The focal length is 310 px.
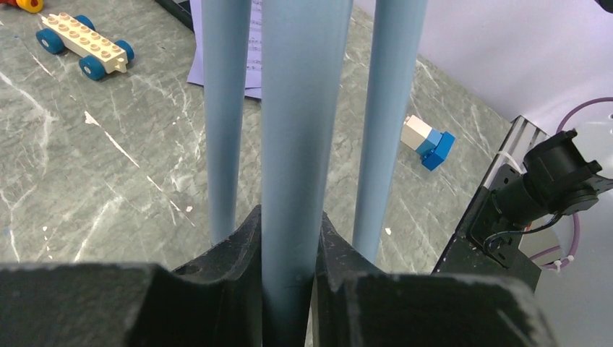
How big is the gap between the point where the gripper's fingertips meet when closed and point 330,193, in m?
0.261

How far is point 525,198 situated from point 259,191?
0.360 meters

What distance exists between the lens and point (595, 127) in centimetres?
34.3

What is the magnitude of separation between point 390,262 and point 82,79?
0.444m

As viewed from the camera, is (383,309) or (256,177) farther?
(256,177)

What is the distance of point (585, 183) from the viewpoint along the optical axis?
0.355 m

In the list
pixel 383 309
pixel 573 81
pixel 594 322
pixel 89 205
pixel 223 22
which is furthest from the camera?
pixel 573 81

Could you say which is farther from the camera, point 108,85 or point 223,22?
point 108,85

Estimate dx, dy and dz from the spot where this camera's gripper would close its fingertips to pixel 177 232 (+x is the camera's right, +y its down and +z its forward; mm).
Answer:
(-127, 41, 173)

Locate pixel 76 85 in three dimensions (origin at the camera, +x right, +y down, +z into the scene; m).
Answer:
(-0.282, -0.110, 0.379)

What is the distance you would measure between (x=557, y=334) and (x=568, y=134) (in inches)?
9.78

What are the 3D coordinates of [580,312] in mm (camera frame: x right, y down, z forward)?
(372, 185, 418)

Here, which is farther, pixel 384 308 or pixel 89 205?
pixel 89 205

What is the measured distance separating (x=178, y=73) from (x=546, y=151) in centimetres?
49.7

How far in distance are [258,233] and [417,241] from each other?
34.8cm

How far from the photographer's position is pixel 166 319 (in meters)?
0.041

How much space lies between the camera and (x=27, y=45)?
1.274 ft

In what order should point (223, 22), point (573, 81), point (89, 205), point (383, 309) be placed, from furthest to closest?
point (573, 81) > point (89, 205) > point (223, 22) > point (383, 309)

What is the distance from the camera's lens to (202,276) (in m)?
0.068

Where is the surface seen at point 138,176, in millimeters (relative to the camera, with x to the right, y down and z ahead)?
(-184, 0, 342)

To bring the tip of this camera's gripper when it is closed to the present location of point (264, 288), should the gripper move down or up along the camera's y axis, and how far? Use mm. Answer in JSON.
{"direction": "down", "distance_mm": 18}

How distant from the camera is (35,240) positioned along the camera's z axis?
28.0 cm

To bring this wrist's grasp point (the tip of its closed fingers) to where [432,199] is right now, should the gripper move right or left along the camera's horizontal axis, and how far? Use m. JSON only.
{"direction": "right", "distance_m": 0.192}

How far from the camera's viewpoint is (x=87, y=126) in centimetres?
35.5

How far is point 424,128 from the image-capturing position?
1.594 ft

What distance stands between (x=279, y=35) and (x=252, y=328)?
2.93 inches

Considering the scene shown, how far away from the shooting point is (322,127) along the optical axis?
0.075 meters
